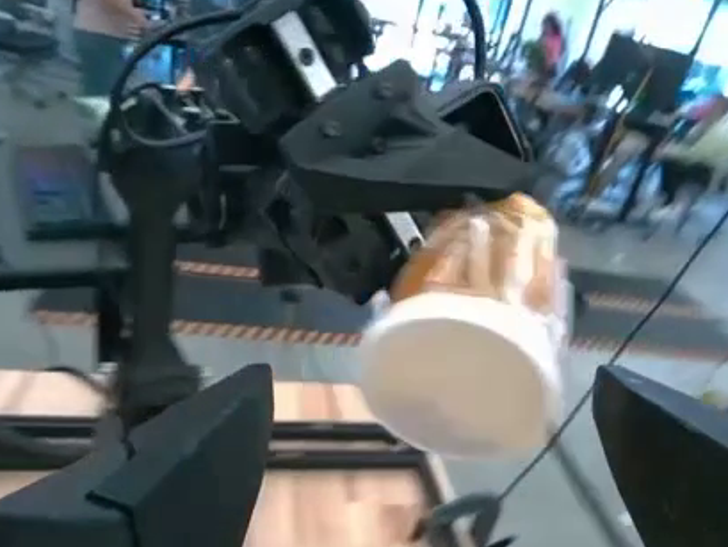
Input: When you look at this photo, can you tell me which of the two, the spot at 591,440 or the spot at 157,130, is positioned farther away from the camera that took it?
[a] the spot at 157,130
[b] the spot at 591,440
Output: [b]
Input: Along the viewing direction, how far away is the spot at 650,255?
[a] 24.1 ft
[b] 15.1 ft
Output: [b]
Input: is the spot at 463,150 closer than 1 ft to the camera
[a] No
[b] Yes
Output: [b]
